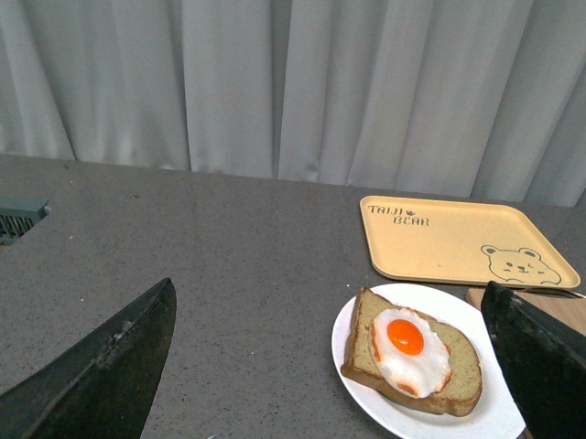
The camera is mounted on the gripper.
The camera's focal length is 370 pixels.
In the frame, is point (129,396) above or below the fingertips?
In the frame, point (129,396) is below the fingertips.
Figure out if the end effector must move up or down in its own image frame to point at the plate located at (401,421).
Direction: down.
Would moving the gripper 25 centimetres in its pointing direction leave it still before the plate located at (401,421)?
no
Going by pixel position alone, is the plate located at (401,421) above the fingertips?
No.
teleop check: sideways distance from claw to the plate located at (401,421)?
About 8.8 centimetres right.
